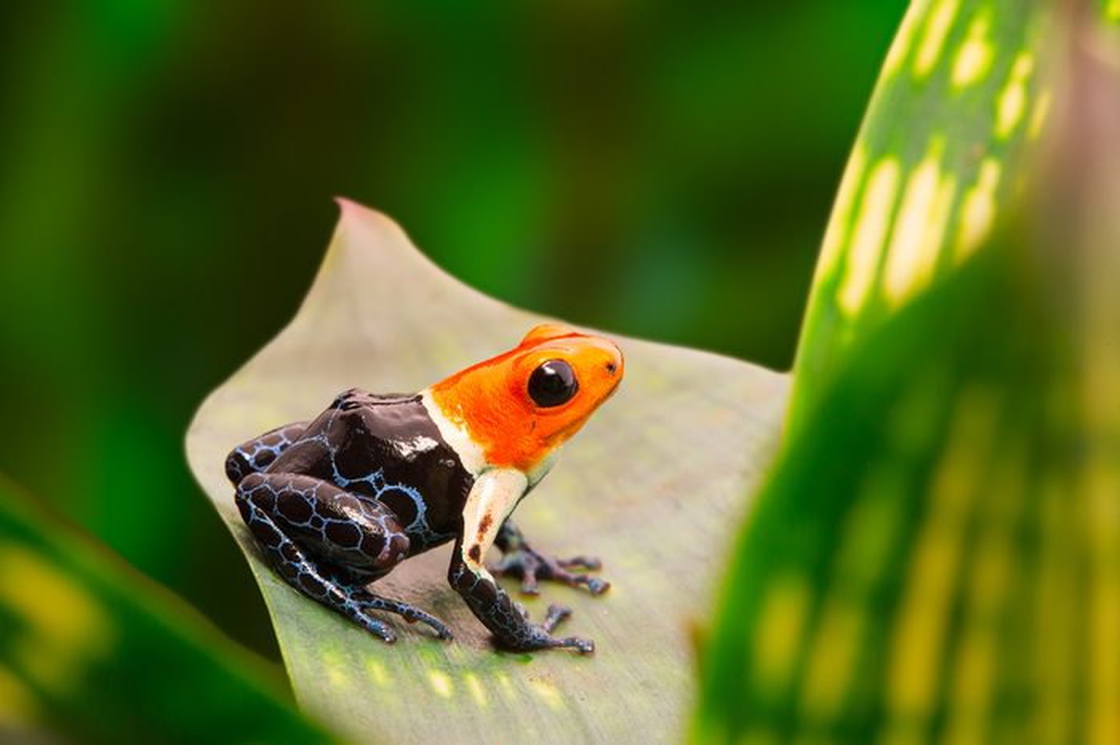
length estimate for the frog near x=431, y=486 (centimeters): 1.8
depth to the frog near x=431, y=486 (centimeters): 8.2
